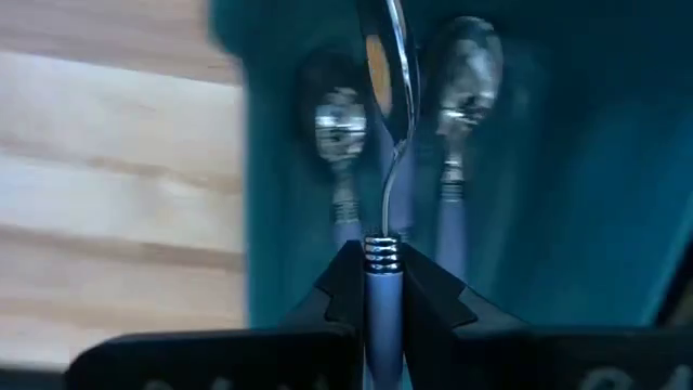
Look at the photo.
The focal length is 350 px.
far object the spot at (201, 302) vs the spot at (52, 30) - The spot at (201, 302).
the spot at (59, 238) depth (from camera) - 0.196 metres.
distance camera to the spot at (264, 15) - 0.156 metres.
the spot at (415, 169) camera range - 0.182 metres.
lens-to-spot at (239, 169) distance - 0.182 metres.
